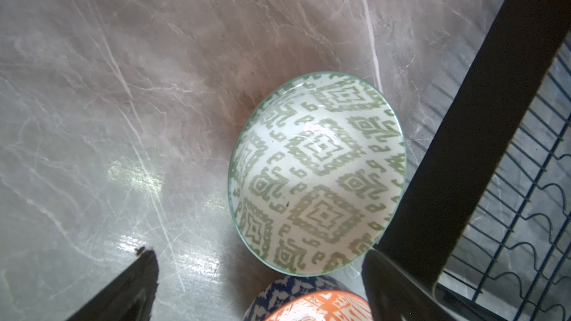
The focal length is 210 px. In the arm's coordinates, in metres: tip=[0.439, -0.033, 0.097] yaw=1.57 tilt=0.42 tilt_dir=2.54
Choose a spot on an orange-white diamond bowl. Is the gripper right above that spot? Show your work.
Orange-white diamond bowl: pixel (314, 316)
Where the gripper would land: (247, 230)
Offset right in the image ~ 0.070 m
Offset up in the image ~ -0.112 m
Image right, in the arm's axes = (cos(yaw), sin(yaw)) = (cos(1.57), sin(1.57)) = (0.001, 1.000)
Image up, in the arm's axes = (-sin(yaw), cos(yaw)) = (-1.000, 0.001)
Move = offset right * image right + offset up * image up = 0.070 * (0.001, 1.000) + (-0.112) * (-1.000, 0.001) = (0.112, 0.070) m
New position = tip + move = (0.439, -0.033) + (0.112, 0.070) = (0.551, 0.037) m
Distance to move = sqrt(0.112**2 + 0.070**2) = 0.132 m
Lined up (within 0.02 m)? 0.132 >= 0.02, so no
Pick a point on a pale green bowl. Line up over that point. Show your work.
Pale green bowl: pixel (317, 173)
Where the gripper would land: (247, 230)
Offset right in the image ~ 0.068 m
Offset up in the image ~ 0.015 m
Image right, in the arm's axes = (cos(yaw), sin(yaw)) = (cos(1.57), sin(1.57)) = (0.001, 1.000)
Image up, in the arm's axes = (-sin(yaw), cos(yaw)) = (-1.000, 0.001)
Move = offset right * image right + offset up * image up = 0.068 * (0.001, 1.000) + 0.015 * (-1.000, 0.001) = (-0.015, 0.068) m
New position = tip + move = (0.439, -0.033) + (-0.015, 0.068) = (0.424, 0.035) m
Distance to move = sqrt((-0.015)**2 + 0.068**2) = 0.070 m
Lined up to begin with (within 0.02 m)? 0.070 >= 0.02, so no
